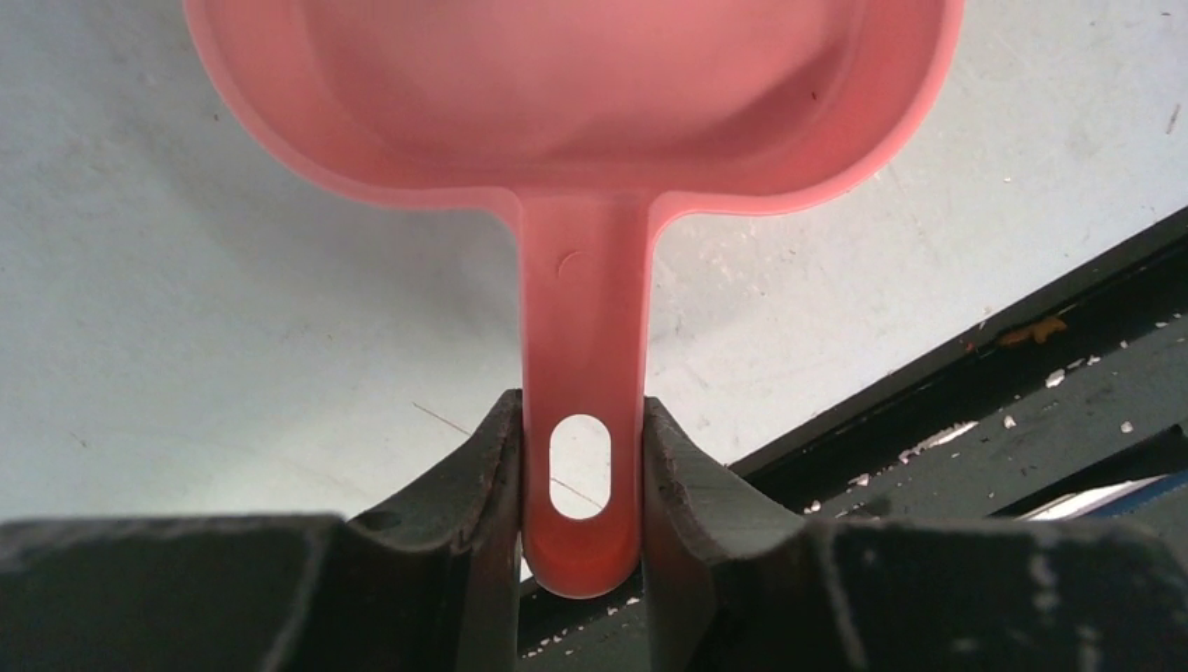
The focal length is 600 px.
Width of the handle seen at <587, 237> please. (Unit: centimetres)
My estimate is 2.4 centimetres.
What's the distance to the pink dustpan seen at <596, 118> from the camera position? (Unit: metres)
Somewhere near 0.139 metres.
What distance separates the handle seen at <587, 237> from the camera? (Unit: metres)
Estimated at 0.115 metres.
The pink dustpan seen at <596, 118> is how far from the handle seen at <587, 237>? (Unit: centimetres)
They're about 4.0 centimetres apart.
